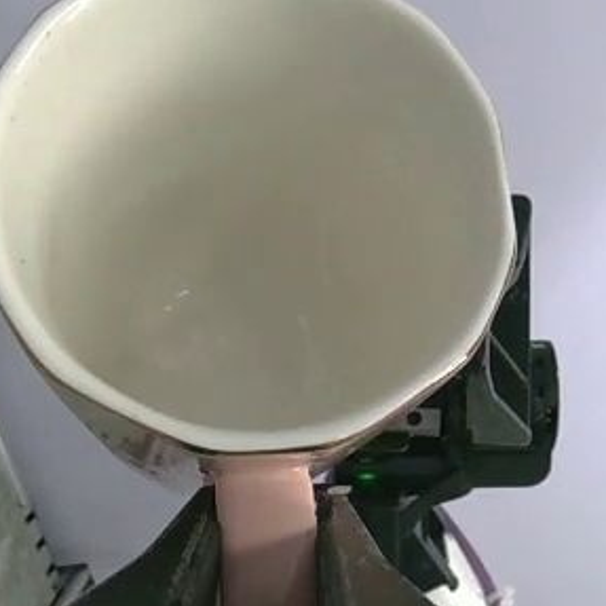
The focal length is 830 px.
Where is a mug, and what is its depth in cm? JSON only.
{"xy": [245, 243], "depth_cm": 15.7}
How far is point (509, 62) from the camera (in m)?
0.635
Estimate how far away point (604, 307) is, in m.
0.715
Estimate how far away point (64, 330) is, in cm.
13.0
